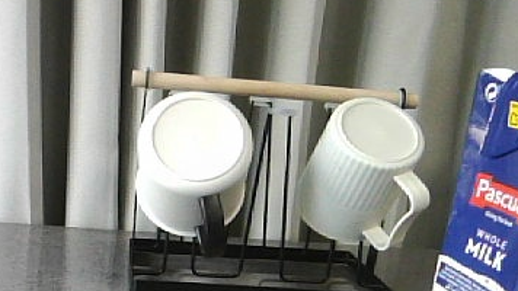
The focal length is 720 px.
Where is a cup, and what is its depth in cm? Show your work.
Location: (370, 146)
Opposite edges: (339, 240), (404, 111)
Size in the image = √((404 − 339)² + (240 − 111)²) = 144 px
Actual size ≈ 11.4 cm
Depth = focal length × actual size ÷ size in the image = 720 × 11.4 ÷ 144 = 57.0 cm
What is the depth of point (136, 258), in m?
0.651
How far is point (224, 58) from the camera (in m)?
0.717
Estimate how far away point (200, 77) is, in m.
0.592
